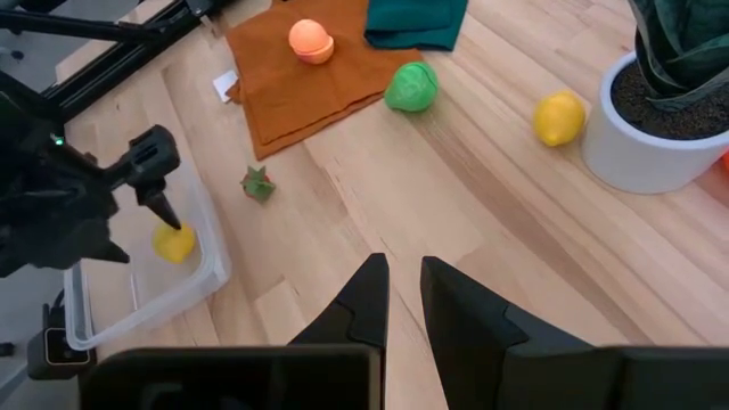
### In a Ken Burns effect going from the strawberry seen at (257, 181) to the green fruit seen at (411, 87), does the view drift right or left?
Right

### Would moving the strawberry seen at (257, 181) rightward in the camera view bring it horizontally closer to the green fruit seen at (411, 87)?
Yes

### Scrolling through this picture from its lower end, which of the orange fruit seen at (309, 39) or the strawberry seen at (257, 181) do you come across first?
The strawberry

